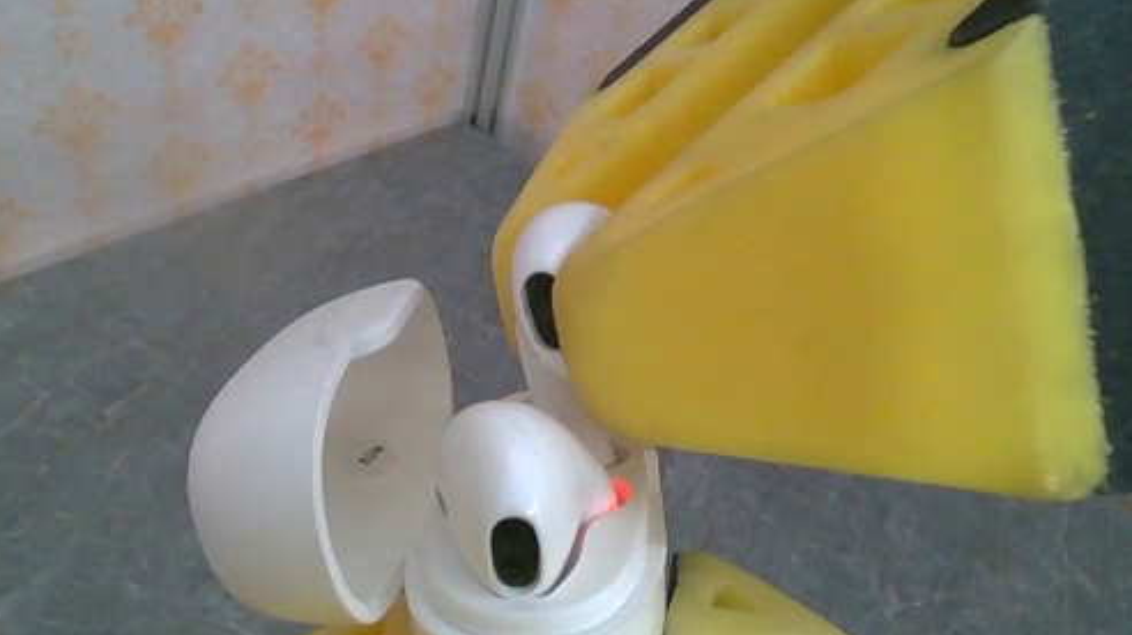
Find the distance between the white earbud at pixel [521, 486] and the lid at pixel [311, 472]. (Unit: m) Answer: Roughly 0.019 metres.
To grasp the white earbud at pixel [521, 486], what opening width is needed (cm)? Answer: 1.3 centimetres
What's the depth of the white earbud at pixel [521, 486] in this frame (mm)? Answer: Depth: 65 millimetres.
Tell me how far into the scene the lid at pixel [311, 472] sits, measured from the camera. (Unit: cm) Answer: Somewhere near 7.4 centimetres.
